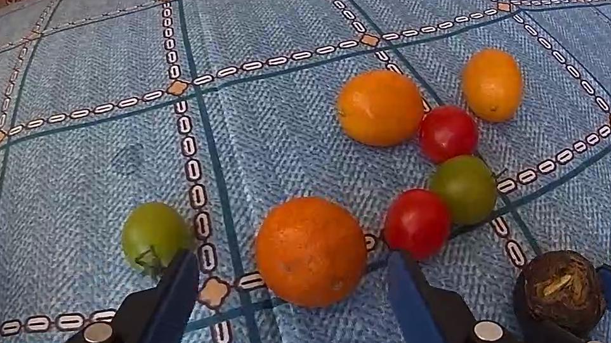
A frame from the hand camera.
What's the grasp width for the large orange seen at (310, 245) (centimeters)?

3.8 cm

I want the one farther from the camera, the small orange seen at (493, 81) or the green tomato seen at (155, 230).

the small orange

